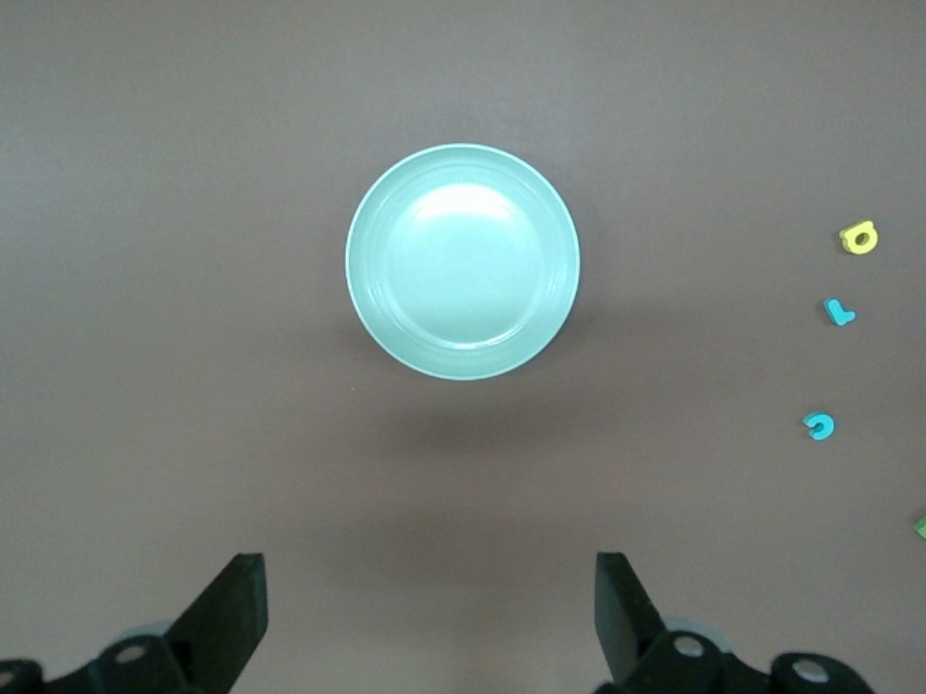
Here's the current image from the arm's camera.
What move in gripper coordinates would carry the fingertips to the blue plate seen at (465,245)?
0.8 centimetres to the right, 12.7 centimetres up and 33.4 centimetres forward
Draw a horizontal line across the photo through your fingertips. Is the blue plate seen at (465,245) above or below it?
above
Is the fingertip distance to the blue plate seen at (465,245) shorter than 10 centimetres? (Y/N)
N
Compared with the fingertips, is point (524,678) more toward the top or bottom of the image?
bottom
